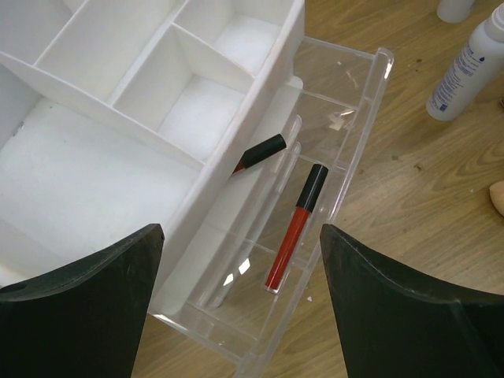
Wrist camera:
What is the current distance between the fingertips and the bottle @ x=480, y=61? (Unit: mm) 311 mm
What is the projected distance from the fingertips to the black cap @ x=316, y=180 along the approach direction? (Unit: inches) 3.0 in
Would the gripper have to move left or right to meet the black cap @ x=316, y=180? Right
